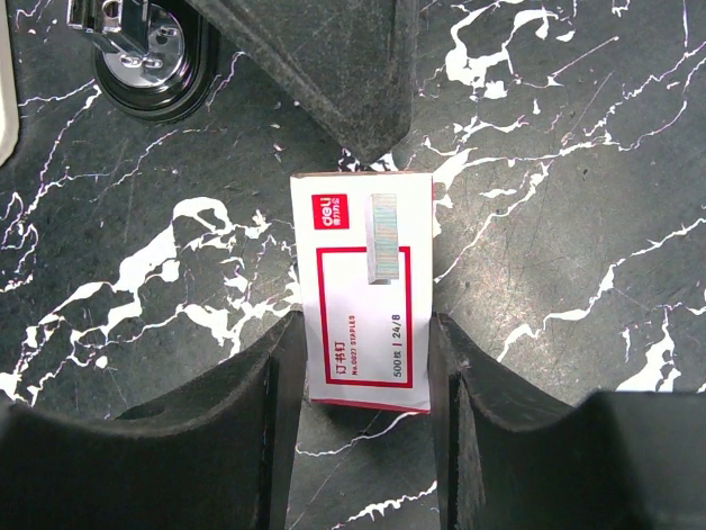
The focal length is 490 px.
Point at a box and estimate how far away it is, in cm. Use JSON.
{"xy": [363, 209], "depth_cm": 13.4}
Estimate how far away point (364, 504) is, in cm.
17.8
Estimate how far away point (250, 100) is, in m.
0.174
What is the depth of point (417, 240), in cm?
13.6
